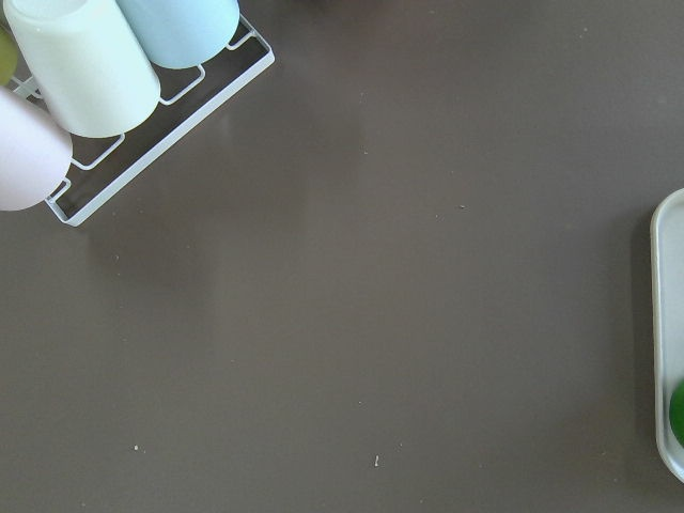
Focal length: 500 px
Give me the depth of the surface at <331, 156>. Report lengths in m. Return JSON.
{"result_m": 0.413}
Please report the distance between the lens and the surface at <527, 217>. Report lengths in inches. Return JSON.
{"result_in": 15.5}
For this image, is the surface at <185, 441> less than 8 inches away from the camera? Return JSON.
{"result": false}
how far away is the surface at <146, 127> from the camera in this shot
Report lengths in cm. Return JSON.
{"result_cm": 42.7}
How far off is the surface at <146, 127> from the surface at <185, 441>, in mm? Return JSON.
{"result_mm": 263}
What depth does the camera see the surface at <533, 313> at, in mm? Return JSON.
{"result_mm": 381}
